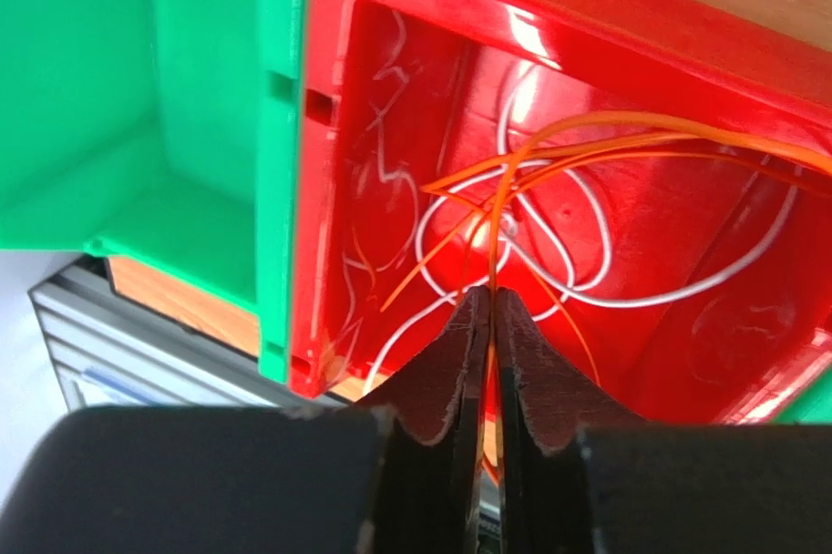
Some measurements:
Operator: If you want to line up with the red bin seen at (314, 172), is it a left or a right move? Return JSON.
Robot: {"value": "left"}
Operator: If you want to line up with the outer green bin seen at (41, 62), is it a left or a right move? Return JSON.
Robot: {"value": "left"}
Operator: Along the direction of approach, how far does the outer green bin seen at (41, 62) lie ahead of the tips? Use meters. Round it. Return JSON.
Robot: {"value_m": 0.08}
